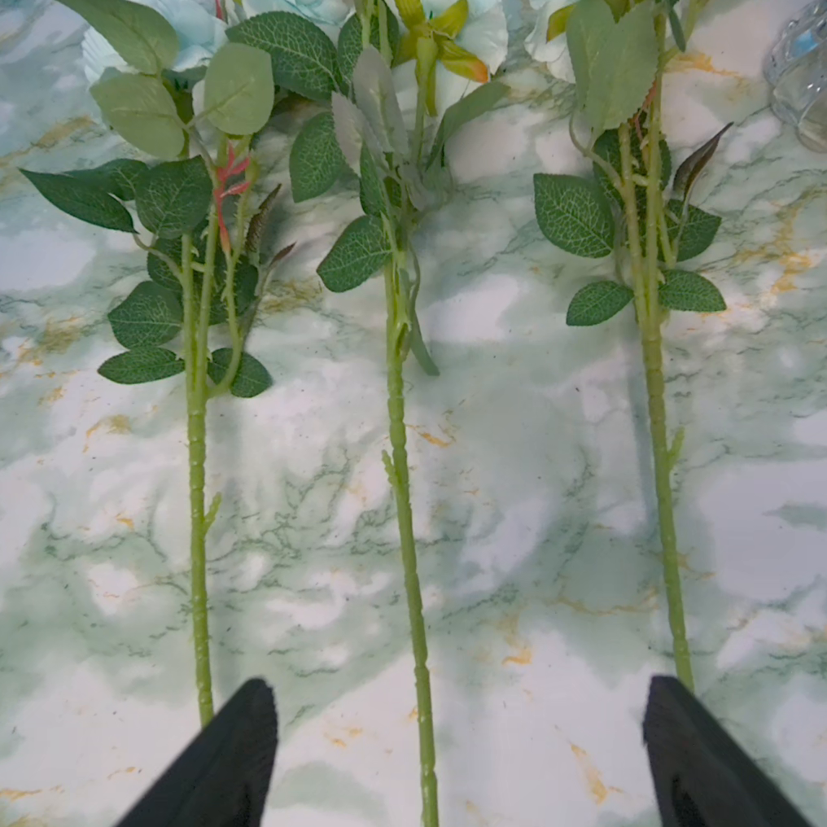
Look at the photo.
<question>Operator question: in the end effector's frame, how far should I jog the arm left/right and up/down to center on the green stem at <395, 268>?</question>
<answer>Left 2.0 cm; up 3.7 cm</answer>
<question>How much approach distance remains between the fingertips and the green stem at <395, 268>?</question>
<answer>14.3 cm</answer>
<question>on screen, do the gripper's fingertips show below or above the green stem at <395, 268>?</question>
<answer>Below</answer>
